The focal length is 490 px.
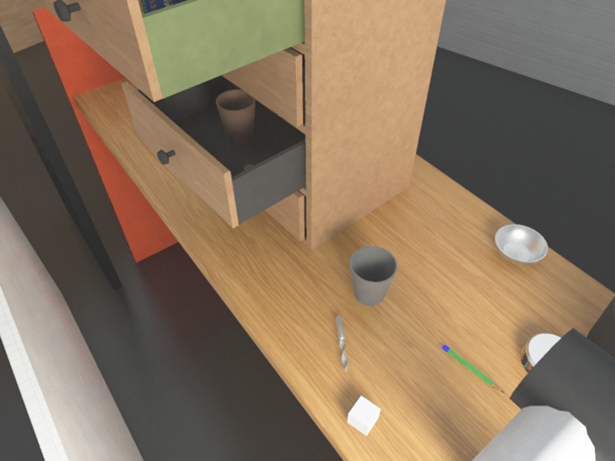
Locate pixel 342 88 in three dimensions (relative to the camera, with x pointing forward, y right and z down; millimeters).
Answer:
(791, 56, -227)

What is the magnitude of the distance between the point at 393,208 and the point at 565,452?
863mm

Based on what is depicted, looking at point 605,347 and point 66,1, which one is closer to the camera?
point 66,1

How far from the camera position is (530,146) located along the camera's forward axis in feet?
8.102

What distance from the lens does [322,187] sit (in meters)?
0.915

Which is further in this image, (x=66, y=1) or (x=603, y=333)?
(x=603, y=333)

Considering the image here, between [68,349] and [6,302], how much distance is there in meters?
0.478

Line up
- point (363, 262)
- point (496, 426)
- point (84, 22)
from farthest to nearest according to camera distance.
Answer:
1. point (363, 262)
2. point (496, 426)
3. point (84, 22)

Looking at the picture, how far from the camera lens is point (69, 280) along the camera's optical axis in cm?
191.1

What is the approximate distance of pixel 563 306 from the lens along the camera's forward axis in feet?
3.028

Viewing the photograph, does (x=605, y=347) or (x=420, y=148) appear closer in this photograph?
(x=605, y=347)

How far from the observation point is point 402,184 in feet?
3.683

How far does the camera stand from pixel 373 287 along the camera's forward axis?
86.6cm

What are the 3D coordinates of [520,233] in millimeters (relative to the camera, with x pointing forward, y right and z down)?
(1024, 441, 6)

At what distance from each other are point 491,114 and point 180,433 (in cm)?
218.4

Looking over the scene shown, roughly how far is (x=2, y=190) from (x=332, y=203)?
76.74 inches

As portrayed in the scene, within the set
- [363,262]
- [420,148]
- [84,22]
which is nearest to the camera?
[84,22]

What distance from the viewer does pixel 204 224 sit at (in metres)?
1.070

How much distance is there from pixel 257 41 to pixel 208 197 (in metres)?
0.301

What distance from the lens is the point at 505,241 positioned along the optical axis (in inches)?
40.30

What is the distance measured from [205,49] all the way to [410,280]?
579 mm

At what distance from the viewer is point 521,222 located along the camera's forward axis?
2.112 meters

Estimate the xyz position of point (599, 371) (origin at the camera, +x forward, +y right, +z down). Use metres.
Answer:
(0.267, 0.158, 0.076)
